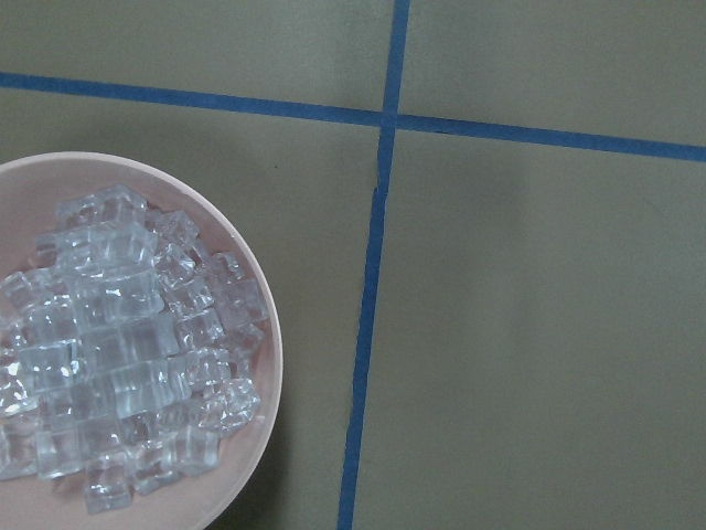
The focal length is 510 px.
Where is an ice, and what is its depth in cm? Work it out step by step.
Location: (106, 490)
Edge pixels: (103, 455), (108, 509)
Span in pixels = √((108 - 103)² + (509 - 455)²) = 54 px
Real span ≈ 3.0 cm
Distance from the camera = focal length · real span / span in pixels = 510 · 3.0 / 54 = 28.3 cm
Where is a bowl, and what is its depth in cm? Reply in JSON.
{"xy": [40, 181], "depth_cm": 25.9}
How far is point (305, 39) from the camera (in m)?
0.34
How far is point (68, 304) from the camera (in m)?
0.28
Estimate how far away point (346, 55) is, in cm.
34.1
